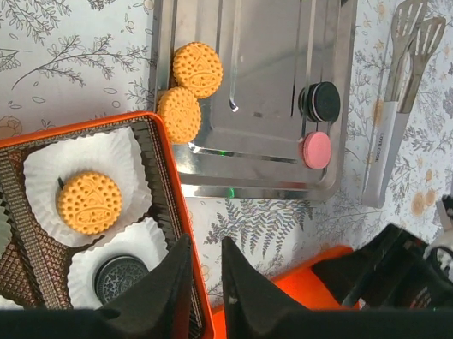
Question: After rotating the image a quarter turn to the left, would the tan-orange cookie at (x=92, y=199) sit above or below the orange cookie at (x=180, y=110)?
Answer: Below

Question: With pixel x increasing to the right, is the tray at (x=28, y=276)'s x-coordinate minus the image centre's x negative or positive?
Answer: Negative

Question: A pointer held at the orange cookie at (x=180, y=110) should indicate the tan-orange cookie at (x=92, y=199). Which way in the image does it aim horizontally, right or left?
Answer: Left

